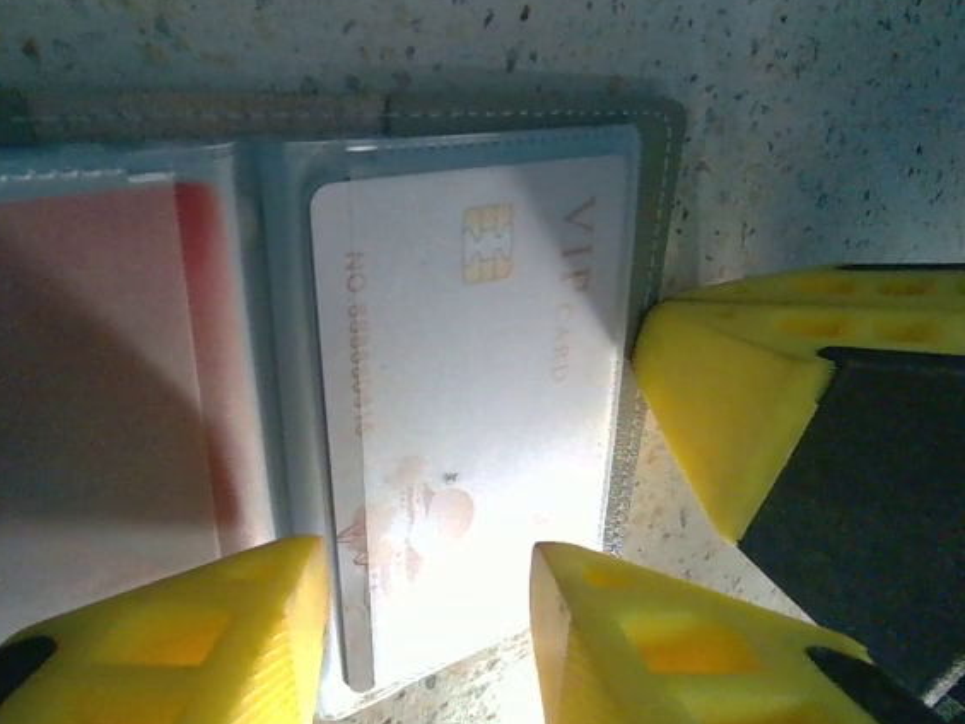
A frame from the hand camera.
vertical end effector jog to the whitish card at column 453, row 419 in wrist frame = Up 14mm.
